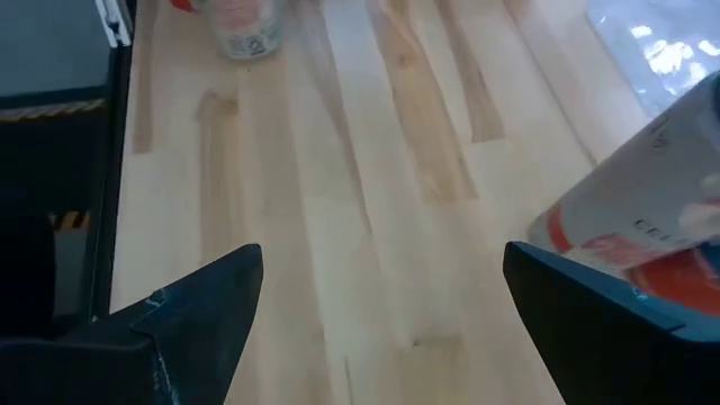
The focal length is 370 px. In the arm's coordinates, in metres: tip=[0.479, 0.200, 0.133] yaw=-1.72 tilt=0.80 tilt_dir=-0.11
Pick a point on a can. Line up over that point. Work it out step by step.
Can: pixel (638, 213)
Where the gripper would land: (381, 323)
Error right in the picture ≈ 0.117 m
Error up in the picture ≈ 0.036 m
Picture right, in the arm's axes = (cos(yaw), sin(yaw)) = (cos(-1.72), sin(-1.72)) = (-0.149, -0.989)
Picture up, in the arm's axes = (-sin(yaw), cos(yaw)) = (0.989, -0.149)
Move = error right × picture right + error up × picture up = 0.117 × (-0.149, -0.989) + 0.036 × (0.989, -0.149) = (0.018, -0.121) m
Goal = tip + move = (0.479, 0.200) + (0.018, -0.121) = (0.497, 0.079) m
Length of the move = √(0.018² + (-0.121)²) = 0.122 m
Already lined up (within 0.02 m)? 0.122 ≥ 0.02, so no
